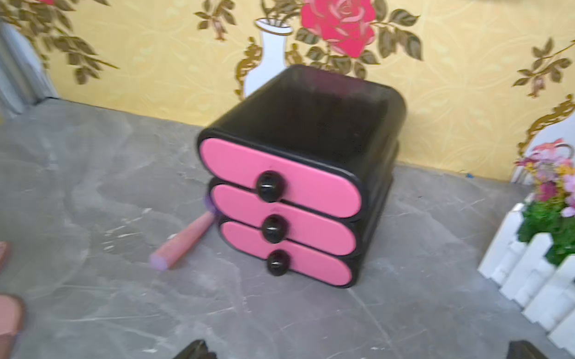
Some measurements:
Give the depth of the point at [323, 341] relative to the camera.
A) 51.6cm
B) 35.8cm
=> B
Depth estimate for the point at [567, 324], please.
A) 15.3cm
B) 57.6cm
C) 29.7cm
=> C
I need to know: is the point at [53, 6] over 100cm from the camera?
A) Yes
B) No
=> B
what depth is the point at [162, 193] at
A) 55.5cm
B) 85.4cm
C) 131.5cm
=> A
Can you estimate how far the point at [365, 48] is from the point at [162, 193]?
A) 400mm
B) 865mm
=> A
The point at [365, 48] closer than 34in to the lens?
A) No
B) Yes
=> B
